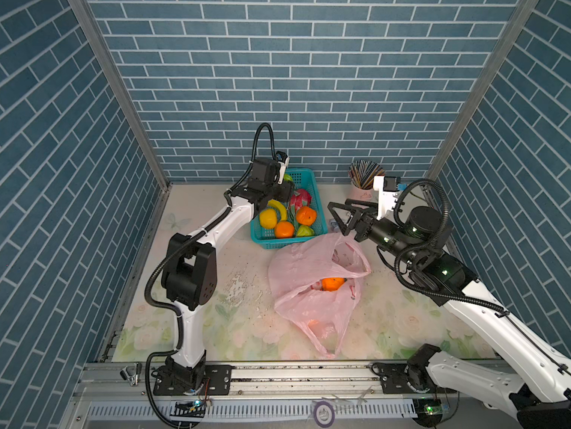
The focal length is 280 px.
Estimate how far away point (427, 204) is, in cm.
117.6
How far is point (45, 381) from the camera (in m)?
0.646
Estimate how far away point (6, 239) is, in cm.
55.5
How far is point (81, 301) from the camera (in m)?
0.763
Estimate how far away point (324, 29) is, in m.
0.796
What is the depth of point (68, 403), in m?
0.719
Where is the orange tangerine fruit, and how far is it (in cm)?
(284, 229), 103.6 cm
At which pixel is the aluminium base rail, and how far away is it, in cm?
(324, 387), 74.7 cm
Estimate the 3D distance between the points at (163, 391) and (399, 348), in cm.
66.9
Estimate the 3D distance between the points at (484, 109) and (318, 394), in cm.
102.4
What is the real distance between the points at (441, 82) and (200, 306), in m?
0.998
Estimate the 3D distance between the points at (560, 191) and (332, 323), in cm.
65.9
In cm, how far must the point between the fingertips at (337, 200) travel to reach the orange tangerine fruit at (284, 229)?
42.8
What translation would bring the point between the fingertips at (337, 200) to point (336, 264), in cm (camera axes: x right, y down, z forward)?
1.5, 16.6, 9.7
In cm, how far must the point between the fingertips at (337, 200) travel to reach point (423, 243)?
21.0
